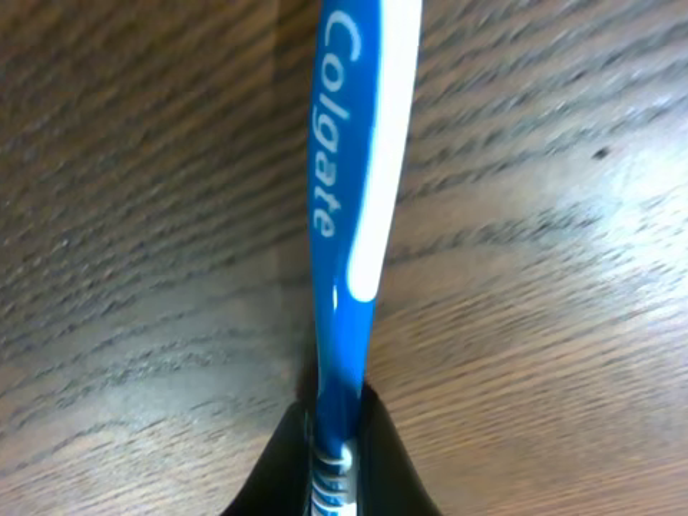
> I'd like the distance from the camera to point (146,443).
103 millimetres
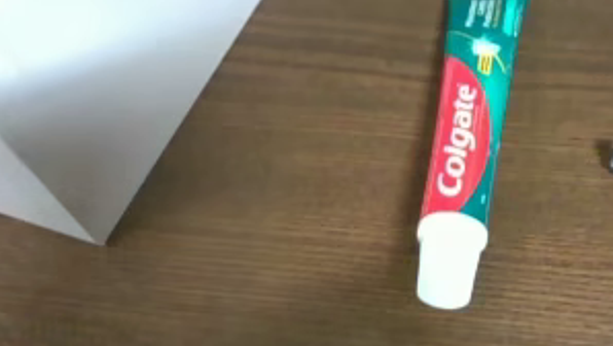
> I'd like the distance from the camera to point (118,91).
219 millimetres
